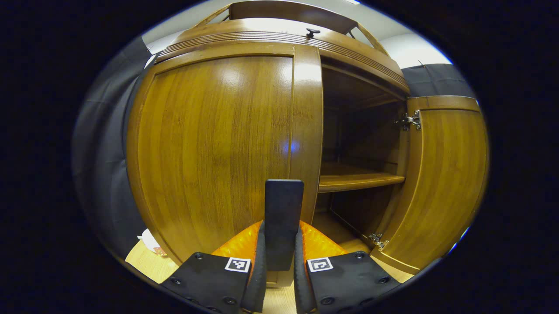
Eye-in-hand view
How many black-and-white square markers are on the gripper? There are two square markers on the gripper.
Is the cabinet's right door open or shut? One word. Open
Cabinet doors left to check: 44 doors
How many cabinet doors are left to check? There are 44 doors left to check.
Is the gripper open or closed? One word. Closed
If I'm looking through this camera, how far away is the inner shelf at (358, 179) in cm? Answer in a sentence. That's 23.9 cm.
